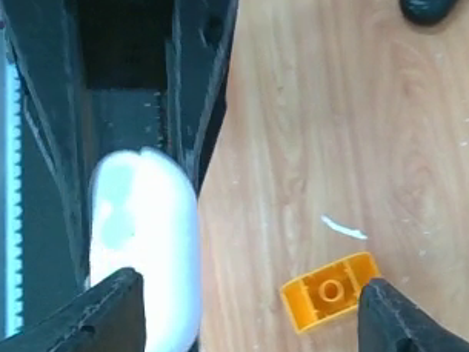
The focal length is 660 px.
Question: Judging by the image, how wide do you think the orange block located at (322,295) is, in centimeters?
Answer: about 3.1 cm

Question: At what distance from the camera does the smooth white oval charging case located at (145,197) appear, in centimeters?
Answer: about 19.7 cm

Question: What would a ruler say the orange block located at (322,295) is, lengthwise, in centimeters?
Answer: about 6.1 cm

